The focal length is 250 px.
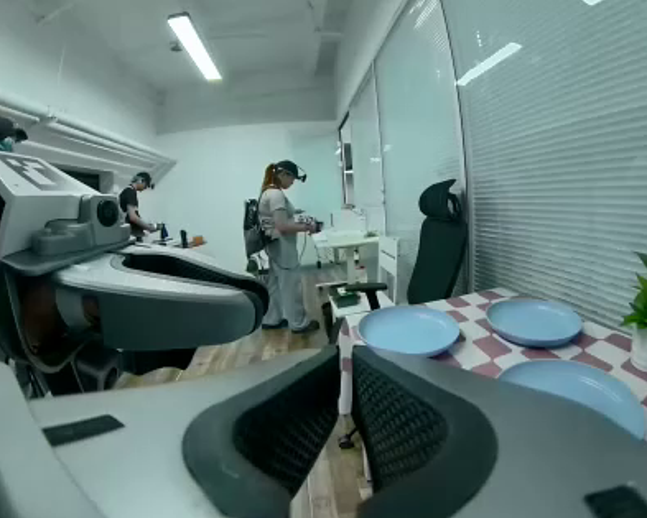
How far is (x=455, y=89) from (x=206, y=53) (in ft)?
8.80

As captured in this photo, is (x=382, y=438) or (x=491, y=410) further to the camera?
(x=382, y=438)

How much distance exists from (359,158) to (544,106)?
7.641 feet

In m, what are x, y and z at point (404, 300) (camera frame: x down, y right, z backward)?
(0.287, 0.541, -1.635)

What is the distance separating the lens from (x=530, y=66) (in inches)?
19.40

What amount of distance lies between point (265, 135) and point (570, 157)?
13.570 feet

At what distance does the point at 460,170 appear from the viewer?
0.99m

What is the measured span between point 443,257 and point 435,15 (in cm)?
124.9

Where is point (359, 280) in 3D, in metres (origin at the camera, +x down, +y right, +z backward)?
(0.172, 0.283, -1.945)

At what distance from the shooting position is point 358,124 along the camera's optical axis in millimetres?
2600

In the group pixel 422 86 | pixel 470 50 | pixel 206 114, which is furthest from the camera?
pixel 206 114

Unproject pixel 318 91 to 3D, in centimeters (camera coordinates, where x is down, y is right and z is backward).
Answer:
(-285.5, -12.4, -365.7)

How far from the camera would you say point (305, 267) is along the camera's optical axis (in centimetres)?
398.2

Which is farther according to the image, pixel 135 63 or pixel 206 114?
pixel 206 114

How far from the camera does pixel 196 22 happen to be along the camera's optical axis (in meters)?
1.98

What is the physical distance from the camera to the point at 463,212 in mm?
1010

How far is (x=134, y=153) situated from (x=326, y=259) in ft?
10.42

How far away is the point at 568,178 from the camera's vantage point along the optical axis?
49.6cm

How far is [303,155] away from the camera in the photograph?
3.88 metres

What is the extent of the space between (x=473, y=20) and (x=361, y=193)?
7.180ft

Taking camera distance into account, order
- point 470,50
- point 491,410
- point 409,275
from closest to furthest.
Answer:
point 491,410, point 470,50, point 409,275

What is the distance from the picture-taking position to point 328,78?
3.60 metres

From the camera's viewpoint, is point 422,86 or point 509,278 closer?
point 509,278
